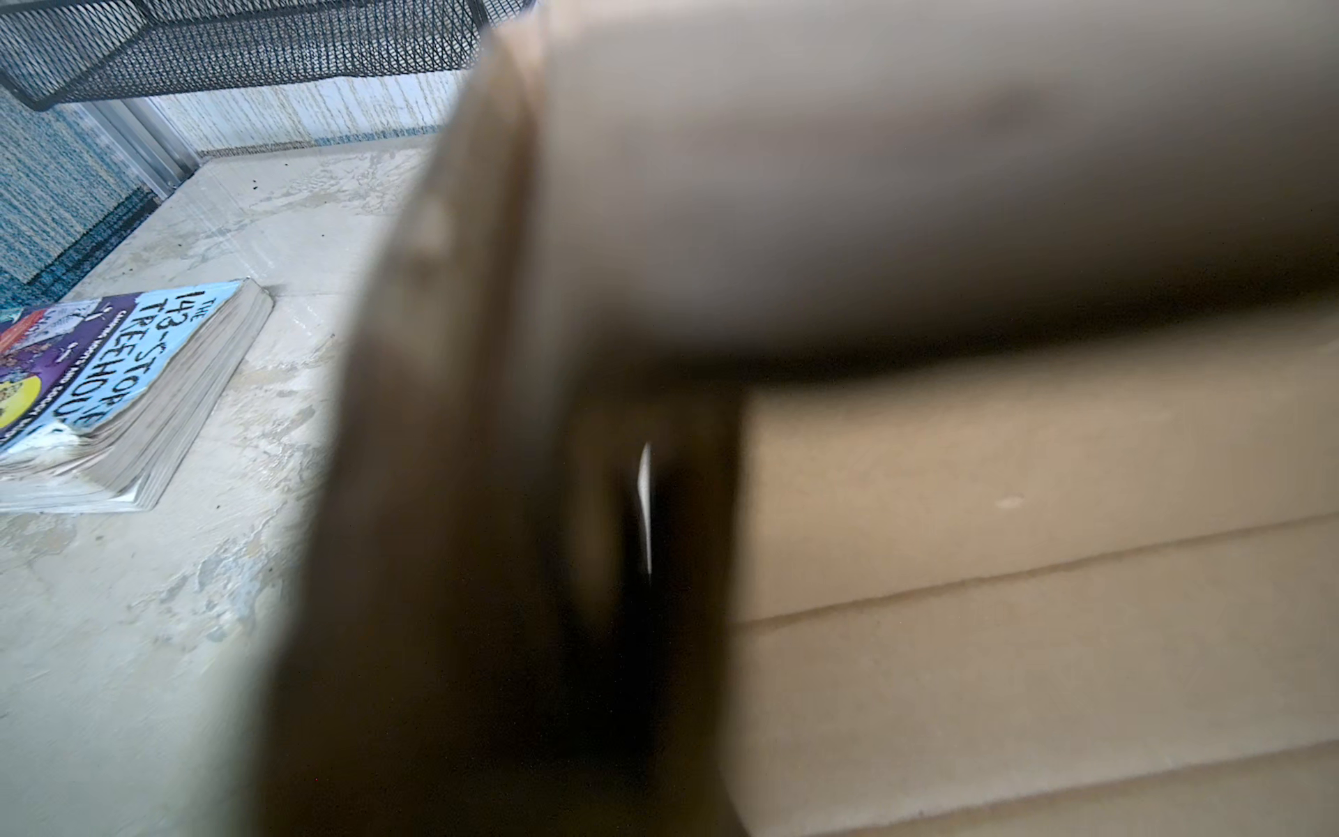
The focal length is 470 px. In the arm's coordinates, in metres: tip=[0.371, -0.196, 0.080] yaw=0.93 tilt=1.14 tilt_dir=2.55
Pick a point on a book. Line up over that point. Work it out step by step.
Book: pixel (109, 391)
Spot straight below the gripper: (660, 719)
Error right in the picture ≈ -0.255 m
Error up in the picture ≈ 0.126 m
Picture right, in the arm's axes = (cos(yaw), sin(yaw)) = (cos(0.93), sin(0.93)) = (0.598, 0.802)
Picture up, in the arm's axes = (-sin(yaw), cos(yaw)) = (-0.802, 0.598)
Move = error right × picture right + error up × picture up = -0.255 × (0.598, 0.802) + 0.126 × (-0.802, 0.598) = (-0.254, -0.129) m
Target = tip + move = (0.371, -0.196) + (-0.254, -0.129) = (0.117, -0.325) m
Distance to move = √((-0.254)² + (-0.129)²) = 0.285 m
Lined up before moving (within 0.02 m)? 0.285 ≥ 0.02, so no
